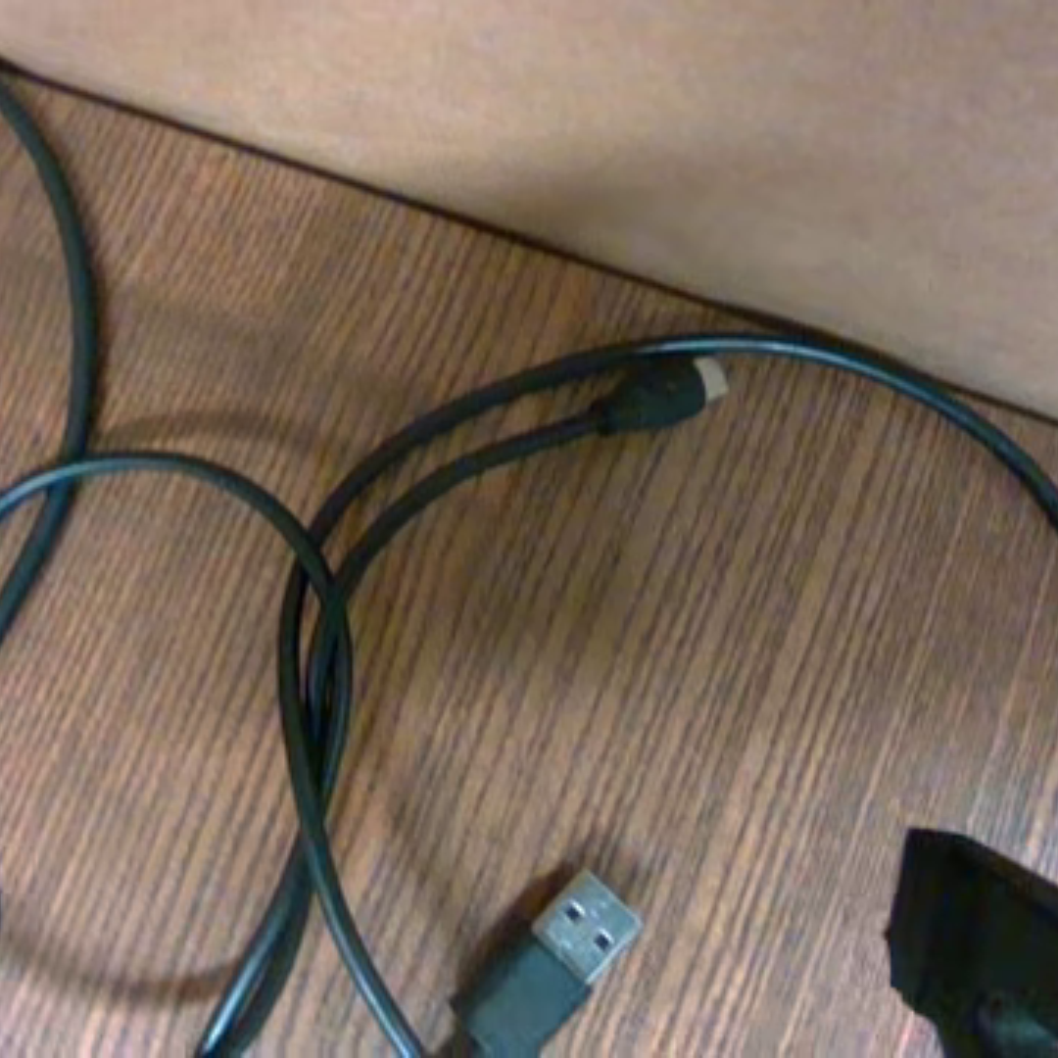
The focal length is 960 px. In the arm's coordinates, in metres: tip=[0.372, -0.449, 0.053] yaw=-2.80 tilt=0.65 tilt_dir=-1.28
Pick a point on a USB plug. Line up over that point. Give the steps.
USB plug: pixel (556, 956)
Spot straight below the gripper: (444, 826)
Gap right in the picture ≈ 0.017 m
Gap up in the picture ≈ -0.019 m
Picture right, in the arm's axes = (cos(yaw), sin(yaw)) = (cos(-2.80), sin(-2.80)) = (-0.942, -0.335)
Picture up, in the arm's axes = (-sin(yaw), cos(yaw)) = (0.335, -0.942)
Move = gap right × picture right + gap up × picture up = 0.017 × (-0.942, -0.335) + (-0.019) × (0.335, -0.942) = (-0.022, 0.012) m
Goal = tip + move = (0.372, -0.449) + (-0.022, 0.012) = (0.350, -0.437) m
Distance to move = √((-0.022)² + 0.012²) = 0.025 m
Already lined up (within 0.02 m)? 0.025 ≥ 0.02, so no
